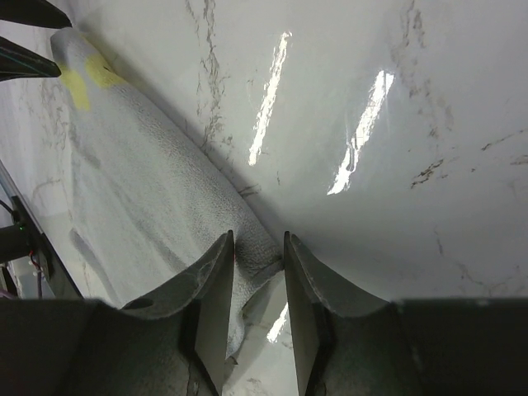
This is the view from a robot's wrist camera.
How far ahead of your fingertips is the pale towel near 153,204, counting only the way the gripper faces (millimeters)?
Something like 59 millimeters.
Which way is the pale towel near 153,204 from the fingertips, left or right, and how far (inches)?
Should be 2.8 inches to the left.
